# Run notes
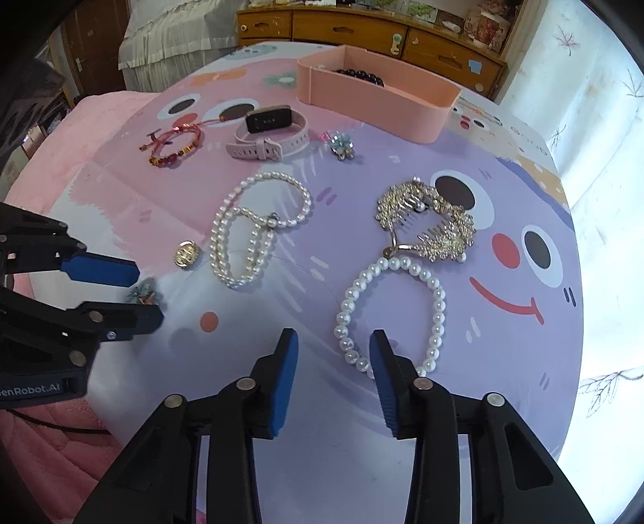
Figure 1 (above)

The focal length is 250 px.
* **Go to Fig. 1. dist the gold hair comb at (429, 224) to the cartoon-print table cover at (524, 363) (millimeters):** 131
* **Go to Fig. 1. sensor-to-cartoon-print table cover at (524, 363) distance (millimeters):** 136
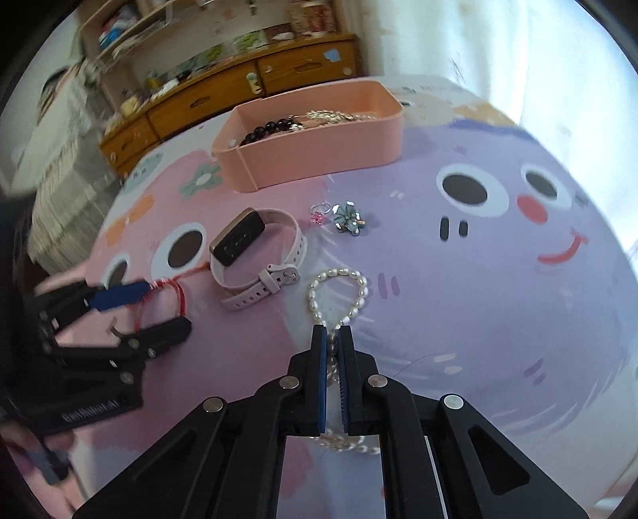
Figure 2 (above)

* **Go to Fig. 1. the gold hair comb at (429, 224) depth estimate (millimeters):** 173
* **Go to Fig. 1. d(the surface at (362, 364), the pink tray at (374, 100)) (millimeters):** 230
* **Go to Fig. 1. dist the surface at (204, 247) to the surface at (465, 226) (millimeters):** 185
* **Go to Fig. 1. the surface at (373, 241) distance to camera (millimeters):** 164
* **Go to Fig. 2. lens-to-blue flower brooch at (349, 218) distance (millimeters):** 158
